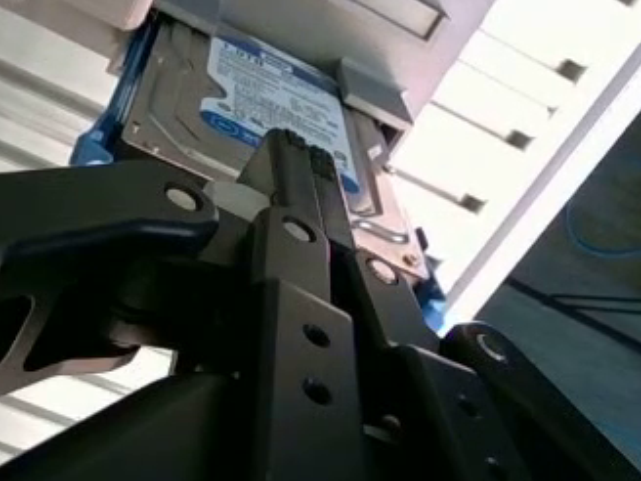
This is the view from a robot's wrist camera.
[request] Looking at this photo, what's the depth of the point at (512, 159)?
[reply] The camera is 15.6 inches from the point at (512, 159).
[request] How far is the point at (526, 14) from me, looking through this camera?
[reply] Roughly 14.1 inches from the viewpoint.
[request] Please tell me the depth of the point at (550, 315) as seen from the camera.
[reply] I'd estimate 58.0 inches.
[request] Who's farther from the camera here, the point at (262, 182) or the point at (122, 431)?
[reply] My answer is the point at (262, 182).
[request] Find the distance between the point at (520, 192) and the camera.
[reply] Depth: 16.0 inches.
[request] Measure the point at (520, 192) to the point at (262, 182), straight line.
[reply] Around 11.0 inches, point to point.
